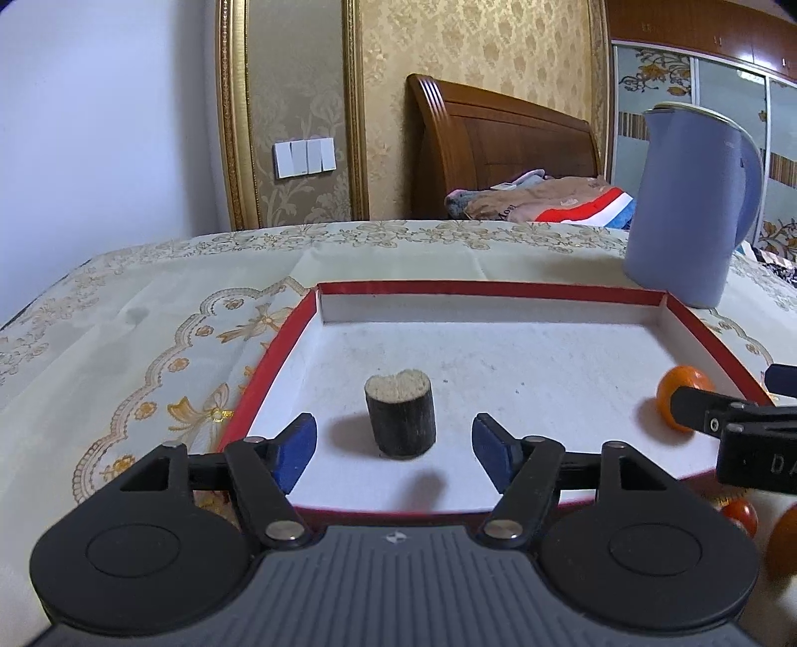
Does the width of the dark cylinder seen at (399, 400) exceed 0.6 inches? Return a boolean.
True

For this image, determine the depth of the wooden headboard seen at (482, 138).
48.0 inches

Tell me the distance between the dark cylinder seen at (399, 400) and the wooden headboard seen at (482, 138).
52.1 inches

